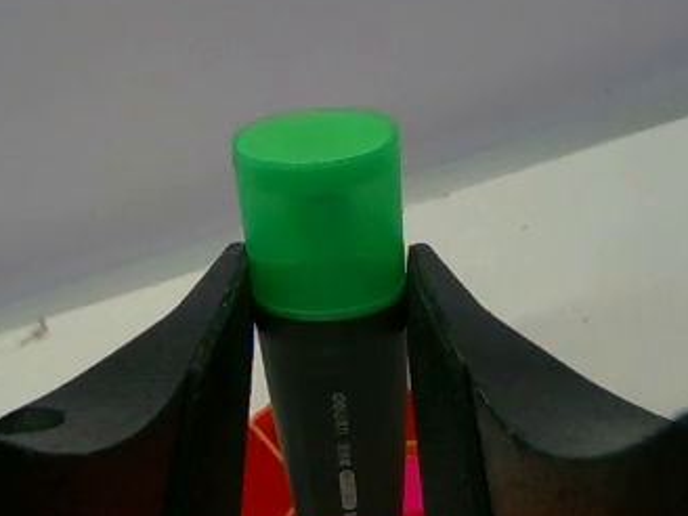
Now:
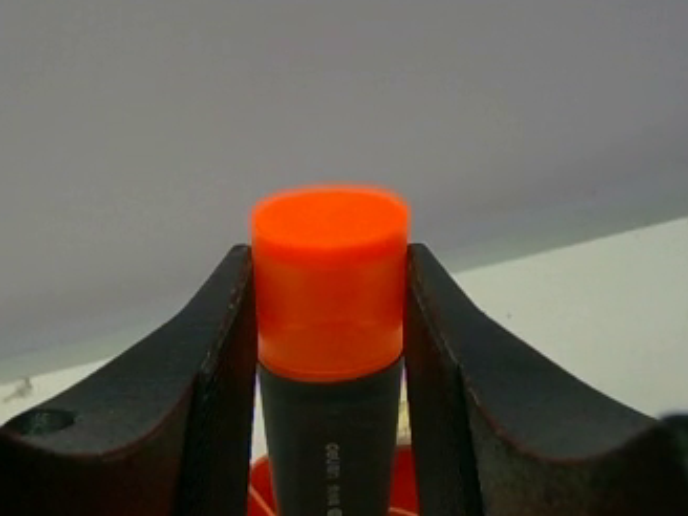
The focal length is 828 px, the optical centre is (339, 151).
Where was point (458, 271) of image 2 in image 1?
[470, 183]
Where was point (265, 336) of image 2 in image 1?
moved
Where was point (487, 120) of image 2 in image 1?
[492, 25]
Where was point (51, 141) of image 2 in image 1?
[34, 85]
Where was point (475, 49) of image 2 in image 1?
out of view
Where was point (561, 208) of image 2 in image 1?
[574, 110]
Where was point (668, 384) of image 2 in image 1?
out of view
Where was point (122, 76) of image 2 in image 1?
[99, 11]
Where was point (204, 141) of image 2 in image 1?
[194, 71]
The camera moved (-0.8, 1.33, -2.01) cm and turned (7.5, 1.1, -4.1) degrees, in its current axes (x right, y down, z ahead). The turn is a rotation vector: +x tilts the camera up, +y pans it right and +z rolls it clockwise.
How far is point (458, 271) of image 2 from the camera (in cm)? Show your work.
Same point in image 1: (470, 183)
Lens distortion: small
Corrected for the turn = (470, 183) rotated by (-7.5, -1.1, 4.1) degrees = (449, 301)
Parallax in y = 301 - 271 = 30 px
Pixels from centre = 301 - 151 = 150 px
Depth = (focal length * move down - pixels from centre * move ahead) / parallax = (828 * 1.33 - 150 * (-2.01)) / 30 = (1101.24 - (-301.5)) / 30 = 1402.74 / 30 = 46.8 cm
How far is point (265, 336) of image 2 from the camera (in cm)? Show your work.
Same point in image 1: it moved, so can't triangulate
Depth ≈ 13.9 cm
